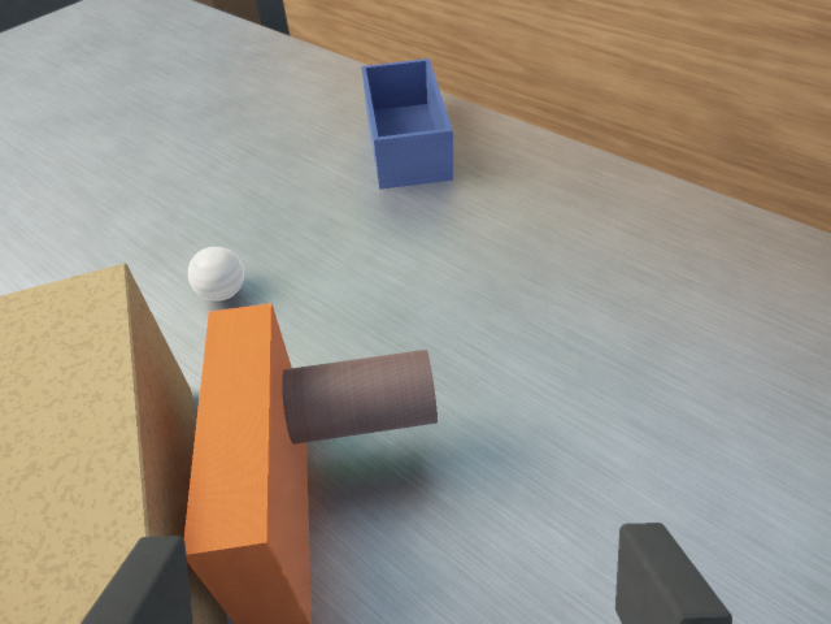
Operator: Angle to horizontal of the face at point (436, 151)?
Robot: around 90°
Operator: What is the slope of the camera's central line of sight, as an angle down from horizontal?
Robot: around 47°
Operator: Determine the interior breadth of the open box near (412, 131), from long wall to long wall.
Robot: around 1.8 inches
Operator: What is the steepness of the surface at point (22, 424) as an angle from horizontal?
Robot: around 0°
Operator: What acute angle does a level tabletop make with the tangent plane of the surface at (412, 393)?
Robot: around 43°
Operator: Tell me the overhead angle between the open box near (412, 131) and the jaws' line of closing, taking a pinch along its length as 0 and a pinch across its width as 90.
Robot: around 84°
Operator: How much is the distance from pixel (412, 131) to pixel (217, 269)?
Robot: around 7.8 inches
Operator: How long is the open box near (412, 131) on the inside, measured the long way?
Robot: around 3.7 inches
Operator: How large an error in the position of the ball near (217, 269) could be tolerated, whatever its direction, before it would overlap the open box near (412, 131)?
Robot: around 4.4 inches
